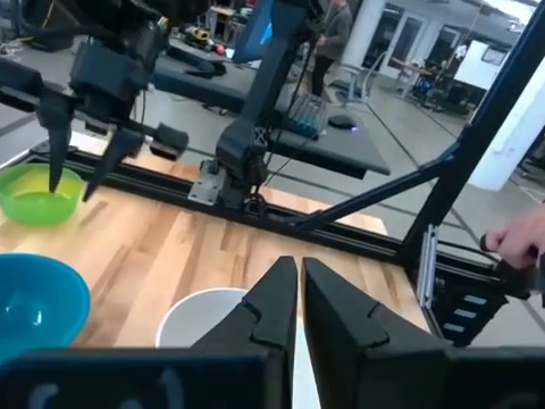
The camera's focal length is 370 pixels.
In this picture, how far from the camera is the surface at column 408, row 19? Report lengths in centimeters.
435.9 centimeters

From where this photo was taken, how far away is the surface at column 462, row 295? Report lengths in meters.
0.750 meters

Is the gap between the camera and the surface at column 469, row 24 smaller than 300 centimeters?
No

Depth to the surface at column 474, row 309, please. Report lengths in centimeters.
76.3 centimeters

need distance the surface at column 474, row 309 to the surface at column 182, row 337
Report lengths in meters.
0.675 meters

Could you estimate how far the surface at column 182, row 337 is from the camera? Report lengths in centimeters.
31.5 centimeters

